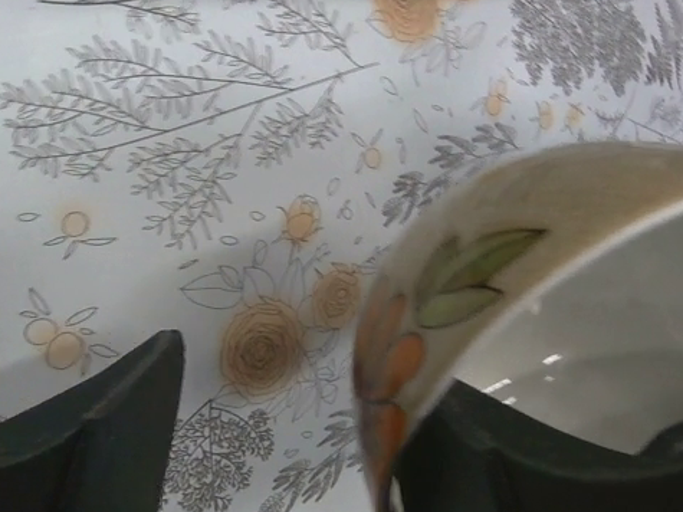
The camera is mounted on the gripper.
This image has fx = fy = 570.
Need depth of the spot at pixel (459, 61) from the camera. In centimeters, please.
28.6 centimeters
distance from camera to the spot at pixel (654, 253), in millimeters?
145 millimeters
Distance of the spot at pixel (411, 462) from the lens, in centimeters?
10.9 centimeters
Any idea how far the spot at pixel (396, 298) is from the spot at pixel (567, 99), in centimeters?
27.5 centimeters
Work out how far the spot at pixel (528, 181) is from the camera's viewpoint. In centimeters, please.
11.8 centimeters
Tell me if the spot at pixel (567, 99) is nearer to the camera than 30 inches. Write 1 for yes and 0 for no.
1
